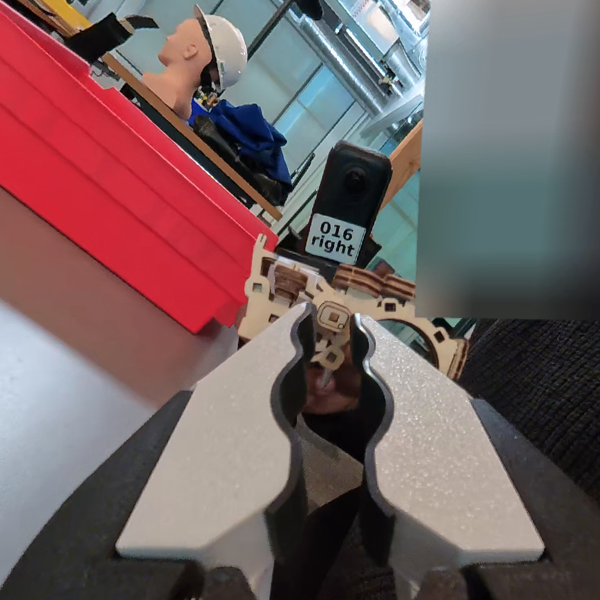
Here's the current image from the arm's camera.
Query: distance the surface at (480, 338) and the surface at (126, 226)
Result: 29.2 cm.
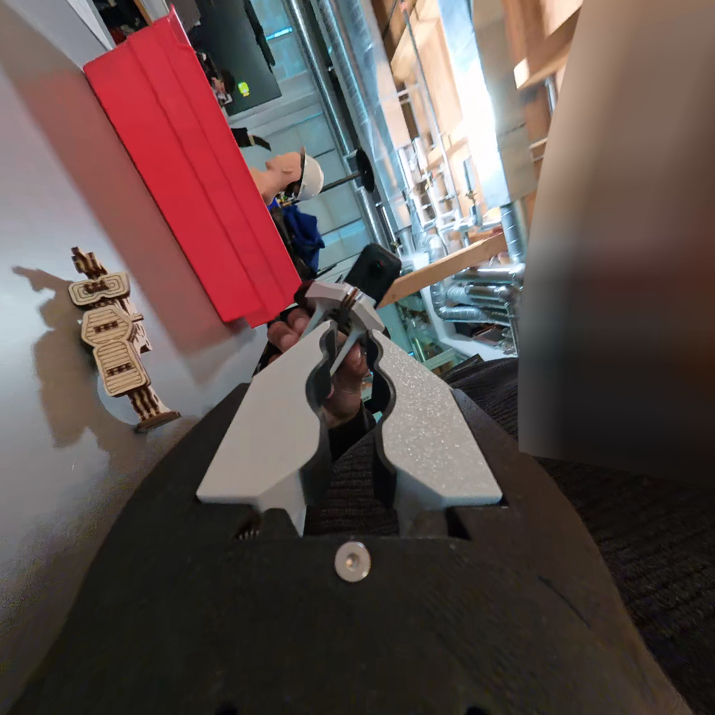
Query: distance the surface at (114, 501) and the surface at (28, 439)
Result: 3.7 cm.
